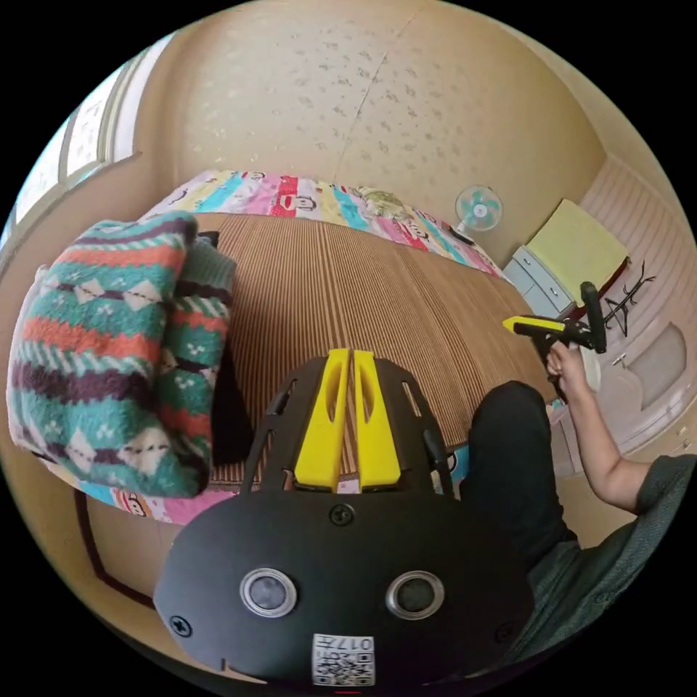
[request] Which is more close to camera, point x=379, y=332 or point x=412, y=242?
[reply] point x=379, y=332
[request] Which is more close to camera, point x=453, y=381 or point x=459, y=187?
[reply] point x=453, y=381
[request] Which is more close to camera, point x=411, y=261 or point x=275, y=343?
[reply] point x=275, y=343
